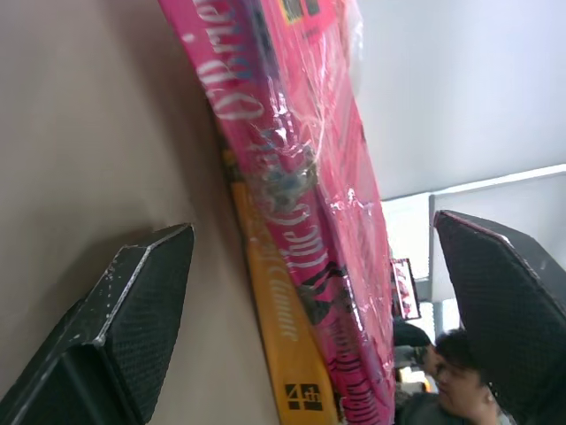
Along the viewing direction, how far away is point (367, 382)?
15.0 centimeters.
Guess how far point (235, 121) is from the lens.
8.7 centimeters.
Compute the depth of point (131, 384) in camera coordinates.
6.4 centimeters.
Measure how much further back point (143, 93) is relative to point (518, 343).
3.3 centimeters.
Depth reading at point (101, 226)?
8.2 centimeters.
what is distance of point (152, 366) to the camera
7.2 centimeters.
